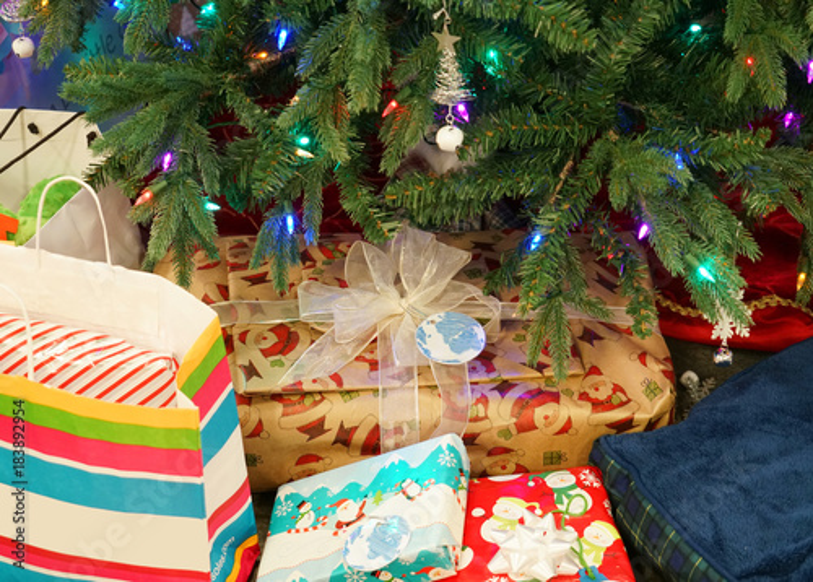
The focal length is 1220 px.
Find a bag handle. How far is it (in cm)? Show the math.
Position in the image: (98, 207)
Edges: (43, 191), (109, 244)
Span in the image = sqrt((109 - 43)^2 + (244 - 191)^2) = 85 px
Real span ≈ 8.2 cm
Depth = focal length * real span / span in the image = 1220 * 8.2 / 85 = 117.7 cm
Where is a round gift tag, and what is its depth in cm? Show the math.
Position in the image: (451, 338)
Edges: (415, 335), (485, 340)
Span in the image = sqrt((485 - 415)^2 + (340 - 335)^2) = 70 px
Real span ≈ 7.5 cm
Depth = focal length * real span / span in the image = 1220 * 7.5 / 70 = 130.7 cm
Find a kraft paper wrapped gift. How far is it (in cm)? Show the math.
Position in the image: (496, 373)
Edges: (233, 358), (672, 392)
Span in the image = sqrt((672 - 233)^2 + (392 - 358)^2) = 440 px
Real span ≈ 47.3 cm
Depth = focal length * real span / span in the image = 1220 * 47.3 / 440 = 131.2 cm
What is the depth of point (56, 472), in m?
1.106
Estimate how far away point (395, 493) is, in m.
1.214
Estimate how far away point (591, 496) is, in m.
1.241
